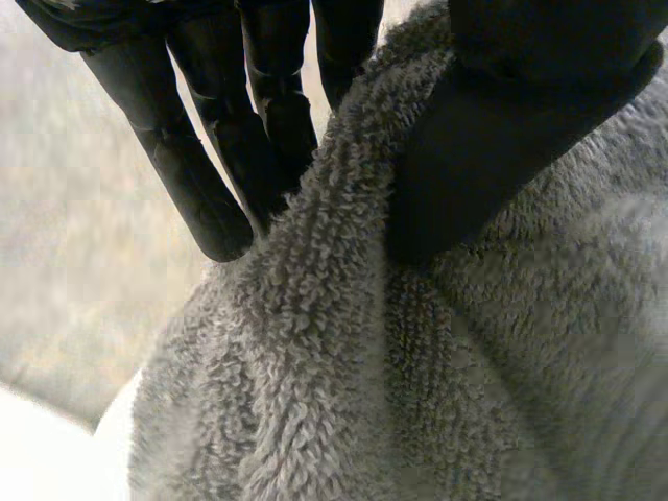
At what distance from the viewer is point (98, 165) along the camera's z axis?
61.2 cm

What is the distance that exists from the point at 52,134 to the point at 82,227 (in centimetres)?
13.8

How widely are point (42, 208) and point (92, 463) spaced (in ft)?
1.208

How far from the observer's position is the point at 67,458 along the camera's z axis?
0.544 m

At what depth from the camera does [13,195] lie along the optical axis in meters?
0.574

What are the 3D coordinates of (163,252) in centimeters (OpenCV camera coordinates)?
(-28.5, -0.3, 67.9)

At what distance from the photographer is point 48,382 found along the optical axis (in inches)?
25.22

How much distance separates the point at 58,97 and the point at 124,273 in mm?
272

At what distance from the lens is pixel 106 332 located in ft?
2.179

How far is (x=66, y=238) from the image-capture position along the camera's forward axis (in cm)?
61.3

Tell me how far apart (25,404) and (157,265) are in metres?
0.264

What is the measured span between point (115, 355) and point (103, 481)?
0.228 metres

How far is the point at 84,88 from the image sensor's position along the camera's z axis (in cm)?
58.5

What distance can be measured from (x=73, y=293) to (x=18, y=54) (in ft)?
1.119

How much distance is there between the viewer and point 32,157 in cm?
57.5

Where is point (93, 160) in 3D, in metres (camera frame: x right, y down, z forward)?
(-0.361, -0.140, 0.608)

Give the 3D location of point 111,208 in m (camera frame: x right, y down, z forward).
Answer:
(-0.347, -0.071, 0.632)

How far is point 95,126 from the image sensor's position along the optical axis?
0.601 m
